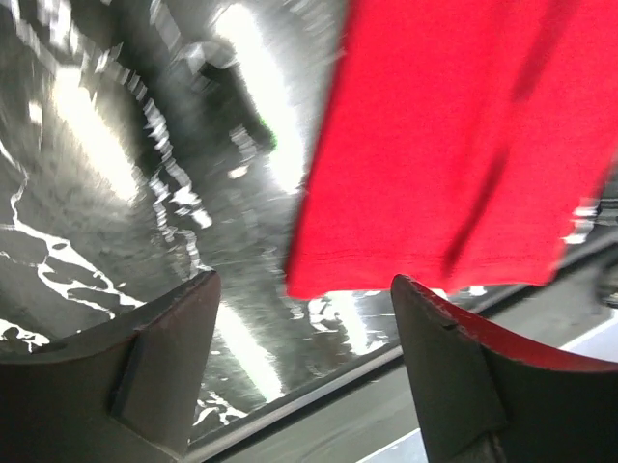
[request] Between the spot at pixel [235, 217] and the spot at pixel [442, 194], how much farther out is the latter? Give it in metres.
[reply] about 0.033 metres
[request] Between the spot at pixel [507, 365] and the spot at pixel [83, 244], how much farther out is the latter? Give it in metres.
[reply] about 0.125 metres
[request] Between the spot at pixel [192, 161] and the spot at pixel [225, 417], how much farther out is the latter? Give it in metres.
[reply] about 0.111 metres
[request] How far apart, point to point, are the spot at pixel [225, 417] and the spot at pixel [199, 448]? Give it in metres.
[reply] about 0.041 metres
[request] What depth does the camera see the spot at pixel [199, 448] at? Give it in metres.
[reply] about 0.309 metres
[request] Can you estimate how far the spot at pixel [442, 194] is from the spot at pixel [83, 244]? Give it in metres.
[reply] about 0.211 metres
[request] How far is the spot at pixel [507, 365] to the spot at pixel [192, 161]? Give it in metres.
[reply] about 0.165 metres
